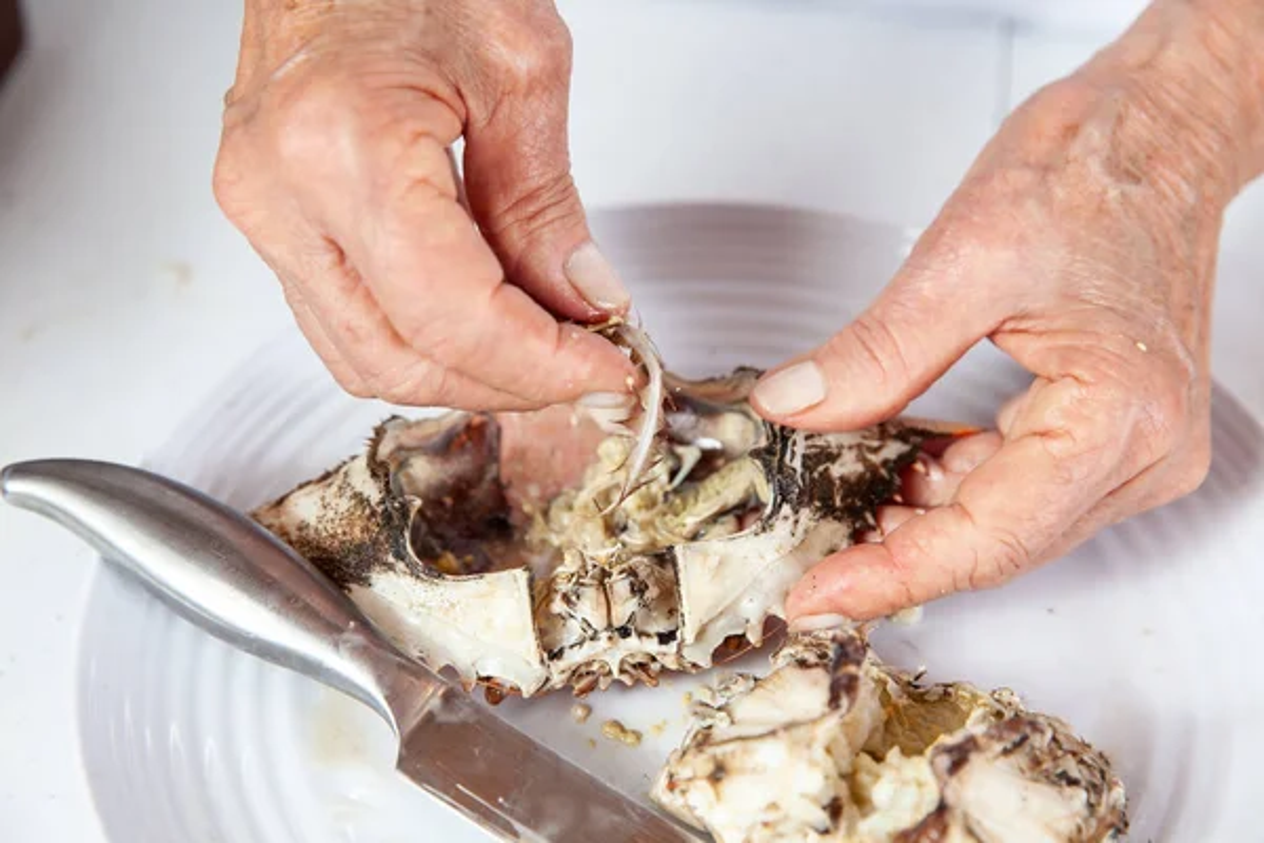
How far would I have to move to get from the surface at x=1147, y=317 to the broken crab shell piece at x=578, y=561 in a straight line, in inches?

Around 5.0 inches.

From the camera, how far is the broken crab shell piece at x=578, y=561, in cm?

Estimated at 42.0 centimeters.

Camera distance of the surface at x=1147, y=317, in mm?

Around 424 millimeters.

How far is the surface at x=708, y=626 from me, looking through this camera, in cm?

Maybe 42.3 centimeters.

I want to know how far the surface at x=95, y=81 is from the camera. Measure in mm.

577 millimeters.

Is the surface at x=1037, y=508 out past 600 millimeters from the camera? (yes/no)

No

